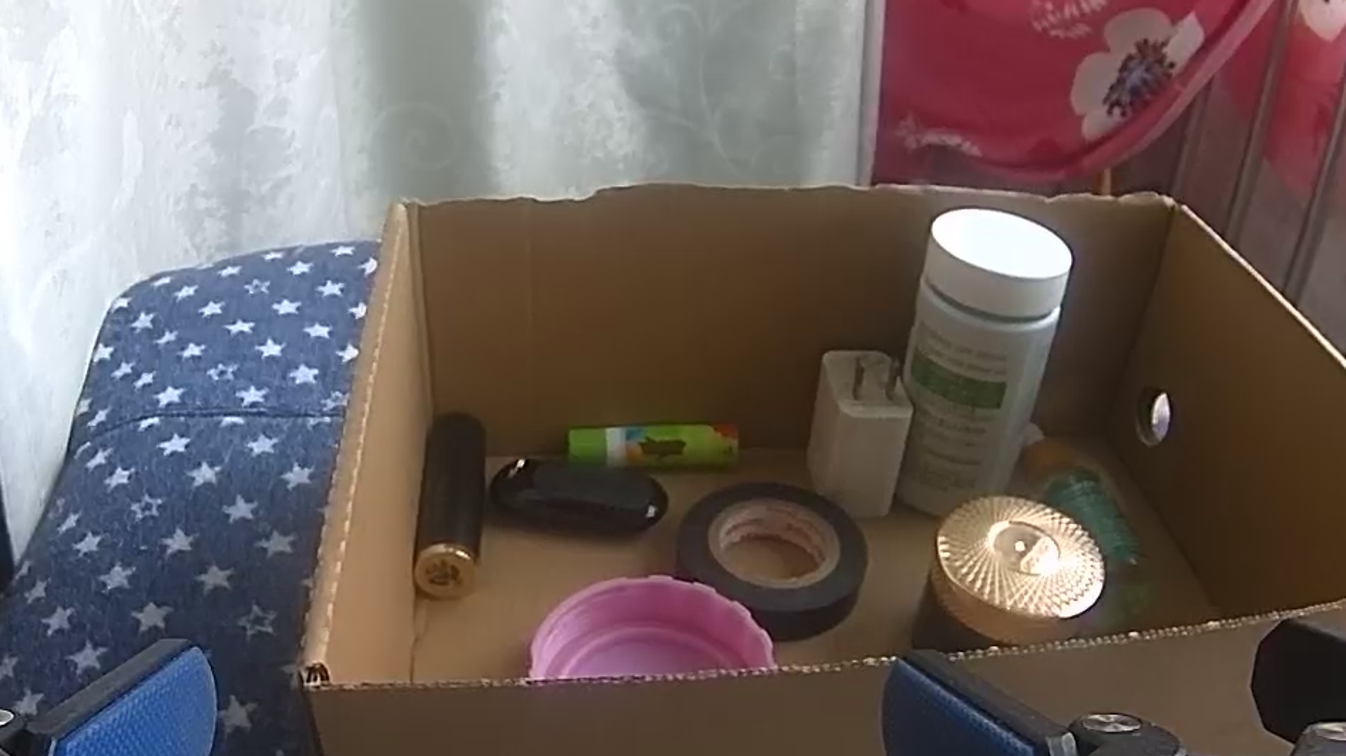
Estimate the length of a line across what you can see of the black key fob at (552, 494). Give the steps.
Actual size: about 6.3 cm
Edges: (490, 484), (665, 513)
Size in pixels = sqrt((665 - 490)^2 + (513 - 484)^2) = 177 px
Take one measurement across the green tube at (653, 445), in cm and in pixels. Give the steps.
Actual size: about 6.4 cm
Edges: (564, 445), (738, 445)
Size in pixels = 738 - 564 = 174 px
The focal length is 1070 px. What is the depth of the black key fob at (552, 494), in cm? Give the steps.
Distance = focal length * actual size / size in pixels = 1070 * 6.3 / 177 = 38.1 cm
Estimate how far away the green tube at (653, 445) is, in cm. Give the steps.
Distance = focal length * actual size / size in pixels = 1070 * 6.4 / 174 = 39.4 cm
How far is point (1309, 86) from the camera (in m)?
1.019
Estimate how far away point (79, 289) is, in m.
0.453
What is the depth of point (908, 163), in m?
1.357
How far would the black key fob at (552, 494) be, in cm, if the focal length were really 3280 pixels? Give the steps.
Distance = focal length * actual size / size in pixels = 3280 * 6.3 / 177 = 116.7 cm
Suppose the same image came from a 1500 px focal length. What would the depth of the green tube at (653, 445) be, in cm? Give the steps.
Distance = focal length * actual size / size in pixels = 1500 * 6.4 / 174 = 55.2 cm
